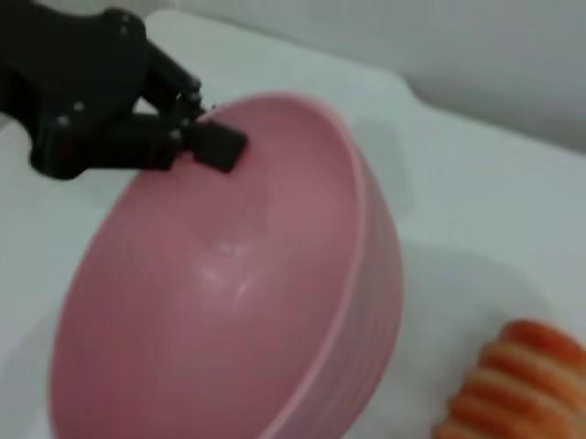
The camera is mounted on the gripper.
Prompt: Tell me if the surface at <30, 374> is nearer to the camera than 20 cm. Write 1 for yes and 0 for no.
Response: 0

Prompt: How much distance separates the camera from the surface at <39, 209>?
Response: ~48.1 cm

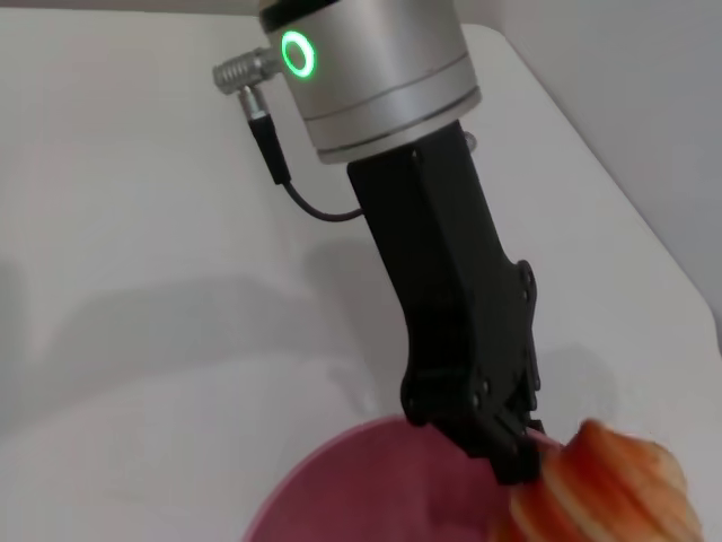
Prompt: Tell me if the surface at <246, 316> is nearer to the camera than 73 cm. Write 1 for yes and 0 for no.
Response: 1

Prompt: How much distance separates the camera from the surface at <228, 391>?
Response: ~35.0 cm

